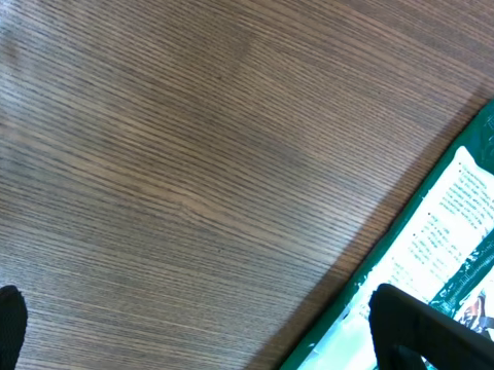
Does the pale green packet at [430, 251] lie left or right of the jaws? right
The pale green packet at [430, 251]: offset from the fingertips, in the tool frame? 14.7 cm to the right, 5.7 cm down, 10.0 cm forward
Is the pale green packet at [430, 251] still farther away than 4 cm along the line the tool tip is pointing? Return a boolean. true
